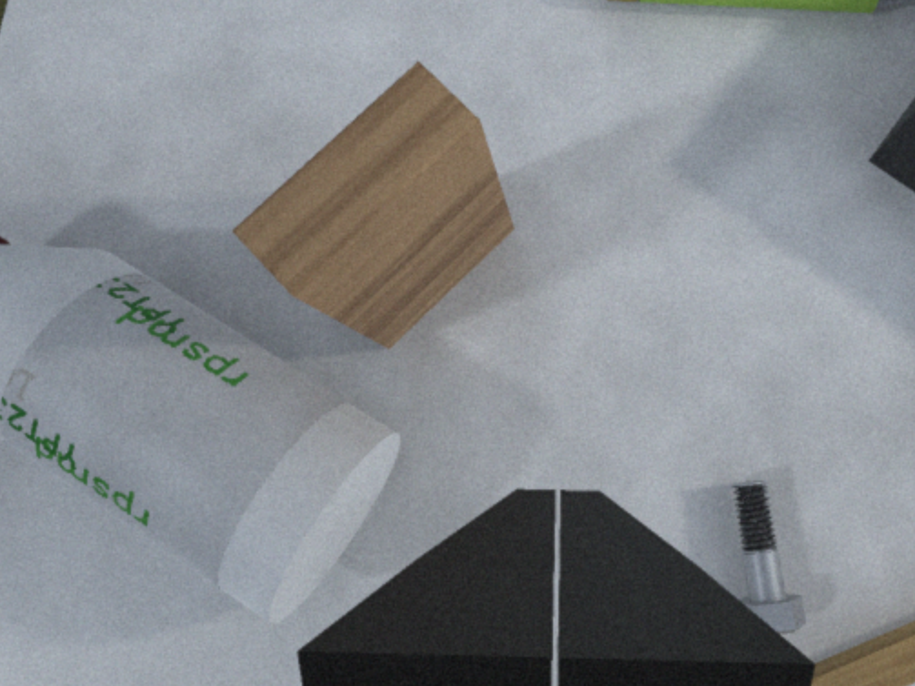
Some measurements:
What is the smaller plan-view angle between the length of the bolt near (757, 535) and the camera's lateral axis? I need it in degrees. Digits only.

84

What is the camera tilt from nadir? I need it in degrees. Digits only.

11

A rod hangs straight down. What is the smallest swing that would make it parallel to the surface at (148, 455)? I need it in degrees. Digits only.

80

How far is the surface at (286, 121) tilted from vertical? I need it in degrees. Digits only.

90

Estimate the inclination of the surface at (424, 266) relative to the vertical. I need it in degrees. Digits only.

0

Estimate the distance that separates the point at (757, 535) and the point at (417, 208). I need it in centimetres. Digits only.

13

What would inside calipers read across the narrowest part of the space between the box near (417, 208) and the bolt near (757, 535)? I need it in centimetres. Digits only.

10

